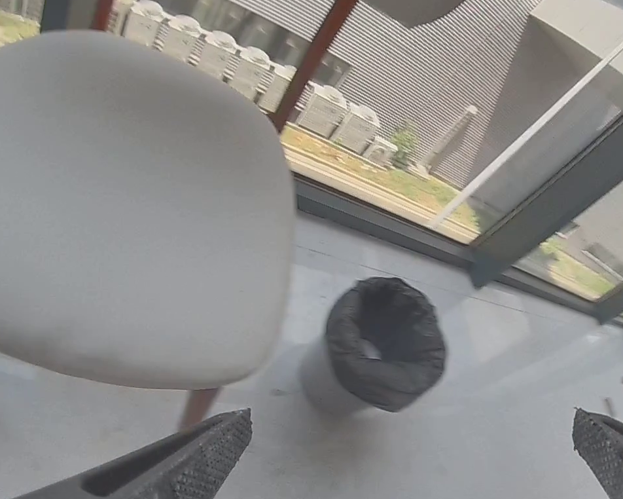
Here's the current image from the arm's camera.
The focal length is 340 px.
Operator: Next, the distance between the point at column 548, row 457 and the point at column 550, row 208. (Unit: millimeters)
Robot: 903
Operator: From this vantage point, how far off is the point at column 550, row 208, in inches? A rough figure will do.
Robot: 40
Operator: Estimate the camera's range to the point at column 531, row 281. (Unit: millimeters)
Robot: 1481
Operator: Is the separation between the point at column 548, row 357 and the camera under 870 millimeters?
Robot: no
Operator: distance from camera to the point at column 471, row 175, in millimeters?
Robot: 1044
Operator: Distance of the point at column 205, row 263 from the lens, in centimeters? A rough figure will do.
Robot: 25
